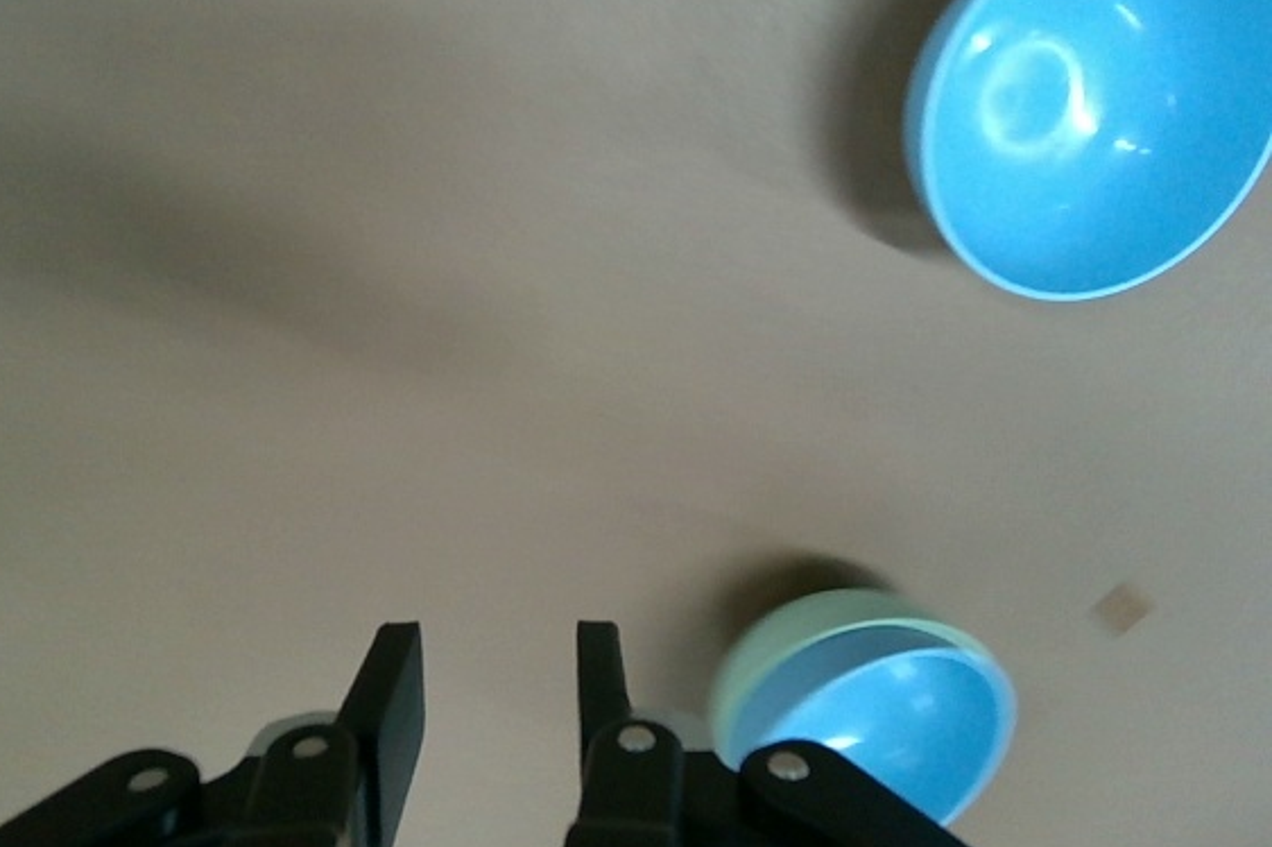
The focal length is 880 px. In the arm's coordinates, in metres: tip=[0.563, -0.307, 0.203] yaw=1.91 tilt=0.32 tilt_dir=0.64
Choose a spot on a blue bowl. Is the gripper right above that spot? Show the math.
Blue bowl: pixel (892, 728)
Spot straight below the gripper: (476, 297)
Offset right in the picture: about 0.187 m
Offset up in the picture: about -0.212 m
Picture right, in the arm's axes = (cos(yaw), sin(yaw)) = (cos(1.91), sin(1.91)) = (-0.333, 0.943)
Picture up, in the arm's axes = (-sin(yaw), cos(yaw)) = (-0.943, -0.333)
Move = offset right * picture right + offset up * picture up = 0.187 * (-0.333, 0.943) + (-0.212) * (-0.943, -0.333) = (0.138, 0.247) m
Target = tip + move = (0.563, -0.307) + (0.138, 0.247) = (0.701, -0.060) m
Distance to move = sqrt(0.138^2 + 0.247^2) = 0.283 m
Lined up (within 0.02 m)? 0.283 >= 0.02, so no
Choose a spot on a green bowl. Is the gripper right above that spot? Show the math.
Green bowl: pixel (770, 662)
Spot straight below the gripper: (476, 297)
Offset right in the picture: about 0.119 m
Offset up in the picture: about -0.156 m
Picture right, in the arm's axes = (cos(yaw), sin(yaw)) = (cos(1.91), sin(1.91)) = (-0.333, 0.943)
Picture up, in the arm's axes = (-sin(yaw), cos(yaw)) = (-0.943, -0.333)
Move = offset right * picture right + offset up * picture up = 0.119 * (-0.333, 0.943) + (-0.156) * (-0.943, -0.333) = (0.107, 0.164) m
Target = tip + move = (0.563, -0.307) + (0.107, 0.164) = (0.670, -0.143) m
Distance to move = sqrt(0.107^2 + 0.164^2) = 0.196 m
Lined up (within 0.02 m)? 0.196 >= 0.02, so no
